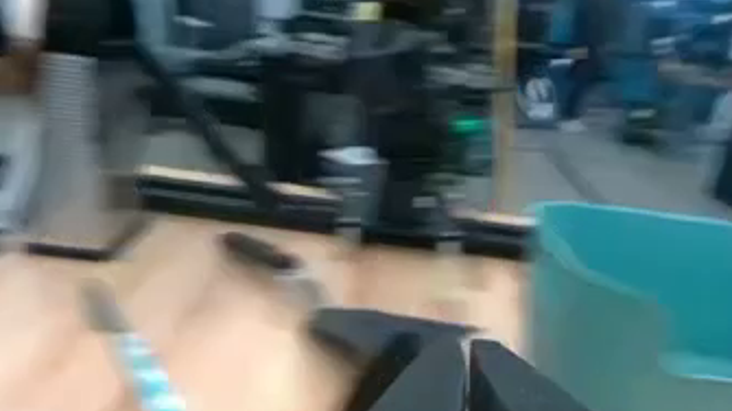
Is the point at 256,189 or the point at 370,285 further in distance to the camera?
the point at 256,189

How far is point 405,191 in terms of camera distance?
0.743m

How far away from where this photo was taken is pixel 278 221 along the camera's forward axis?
76.4 cm

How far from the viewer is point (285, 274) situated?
23.74 inches

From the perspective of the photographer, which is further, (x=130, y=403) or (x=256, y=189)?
(x=256, y=189)

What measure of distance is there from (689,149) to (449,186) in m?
5.810

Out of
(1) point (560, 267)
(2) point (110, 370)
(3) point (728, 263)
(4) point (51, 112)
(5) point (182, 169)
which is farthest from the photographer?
(5) point (182, 169)

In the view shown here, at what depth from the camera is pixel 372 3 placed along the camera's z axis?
60.3 cm

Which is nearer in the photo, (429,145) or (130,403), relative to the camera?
(130,403)

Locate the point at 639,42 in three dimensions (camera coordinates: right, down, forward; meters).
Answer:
(2.339, -1.386, 5.982)

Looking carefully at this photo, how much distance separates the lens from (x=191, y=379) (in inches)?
17.90

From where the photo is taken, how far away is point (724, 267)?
1.755 feet

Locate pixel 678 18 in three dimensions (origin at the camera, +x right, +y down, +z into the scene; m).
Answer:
(2.610, -1.554, 5.822)

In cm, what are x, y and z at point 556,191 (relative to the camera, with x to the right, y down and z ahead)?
(128.7, -9.2, 471.7)

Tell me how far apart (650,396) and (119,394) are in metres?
0.312

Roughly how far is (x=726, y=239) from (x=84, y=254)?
53.3 centimetres

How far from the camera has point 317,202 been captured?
804mm

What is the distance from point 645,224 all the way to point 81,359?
412mm

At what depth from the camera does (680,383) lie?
375 mm

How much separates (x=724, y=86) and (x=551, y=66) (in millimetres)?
1456

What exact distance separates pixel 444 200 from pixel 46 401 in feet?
1.489

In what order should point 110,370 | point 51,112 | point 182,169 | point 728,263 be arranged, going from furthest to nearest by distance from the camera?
1. point 182,169
2. point 51,112
3. point 728,263
4. point 110,370

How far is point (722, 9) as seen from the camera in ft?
18.589
